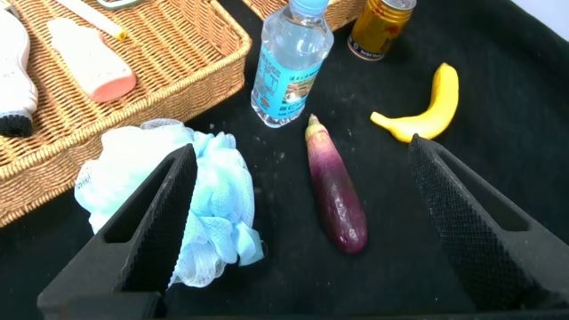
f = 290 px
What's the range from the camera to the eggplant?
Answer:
0.287m
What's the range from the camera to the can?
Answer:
0.389m
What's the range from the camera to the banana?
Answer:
0.375m
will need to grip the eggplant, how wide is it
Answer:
0.039m
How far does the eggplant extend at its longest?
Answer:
0.167m
